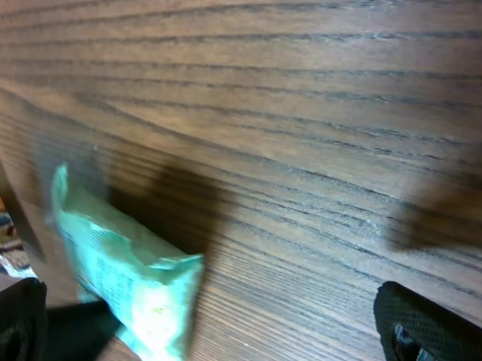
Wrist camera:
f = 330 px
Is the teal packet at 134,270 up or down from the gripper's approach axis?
It's down in the gripper's frame.
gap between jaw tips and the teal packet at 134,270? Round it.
I estimate 6cm.
